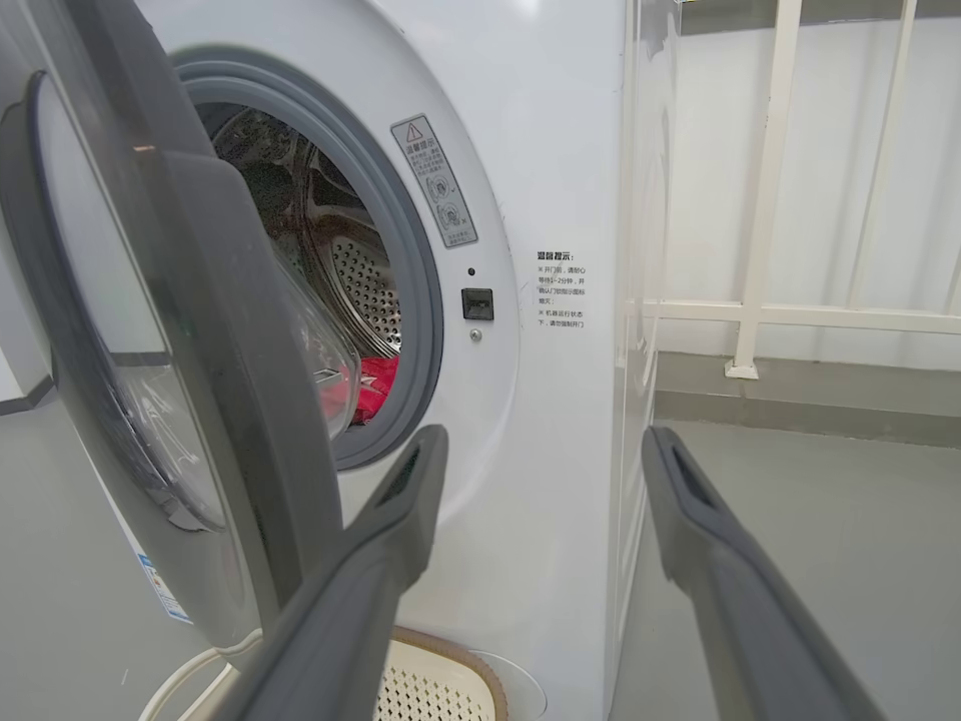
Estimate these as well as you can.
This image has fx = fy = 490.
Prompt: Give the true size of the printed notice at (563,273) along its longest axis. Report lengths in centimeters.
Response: Approximately 4.6cm.

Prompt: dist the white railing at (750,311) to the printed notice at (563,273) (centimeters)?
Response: Approximately 97.9cm.

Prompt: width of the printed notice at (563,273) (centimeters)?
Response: Approximately 3.0cm.

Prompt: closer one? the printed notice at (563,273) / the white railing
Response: The printed notice.

